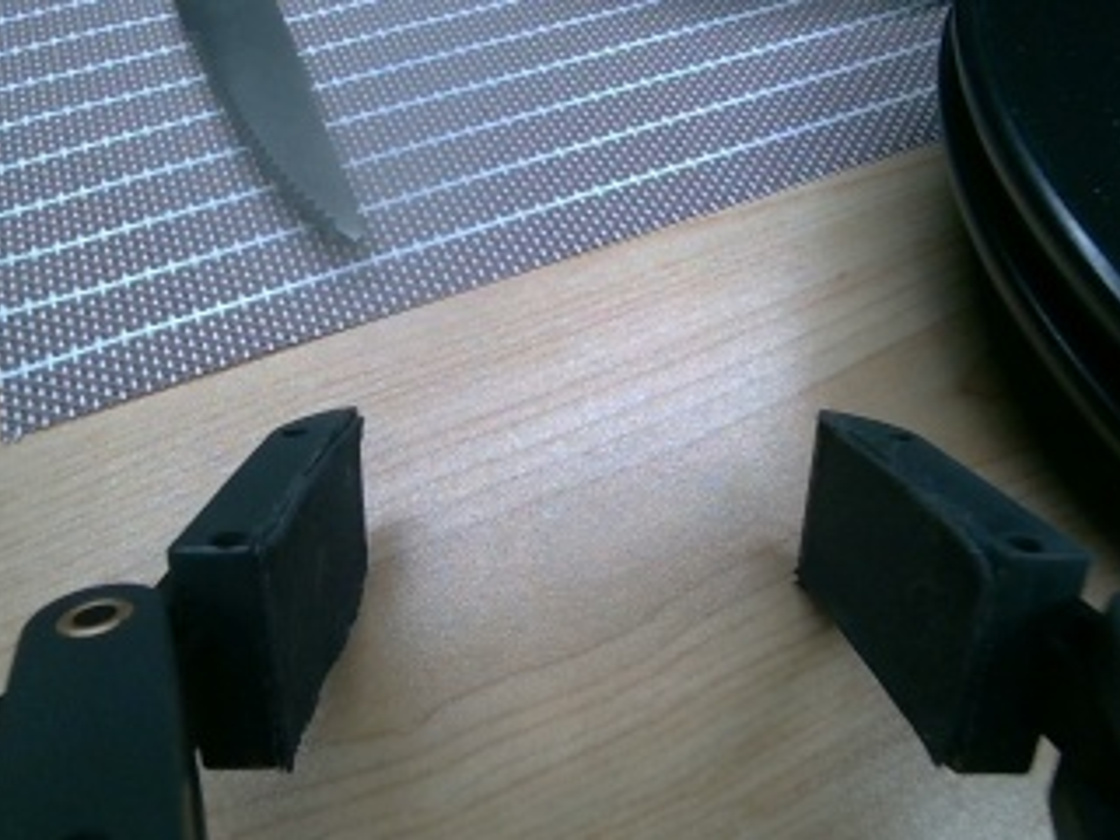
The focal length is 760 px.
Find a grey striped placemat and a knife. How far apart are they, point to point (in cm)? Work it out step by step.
Grey striped placemat: pixel (551, 127), depth ≈ 15.2 cm
Knife: pixel (239, 36), depth ≈ 15.9 cm
Offset in the image plane ≈ 6.9 cm
Depth offset = 15.9 - 15.2 = 0.7 cm
Distance = √(offset in the image plane² + depth offset²) = √(6.9² + 0.7²) = 6.9 cm
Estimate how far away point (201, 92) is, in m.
0.156
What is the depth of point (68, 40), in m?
0.165
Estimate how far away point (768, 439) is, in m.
0.118
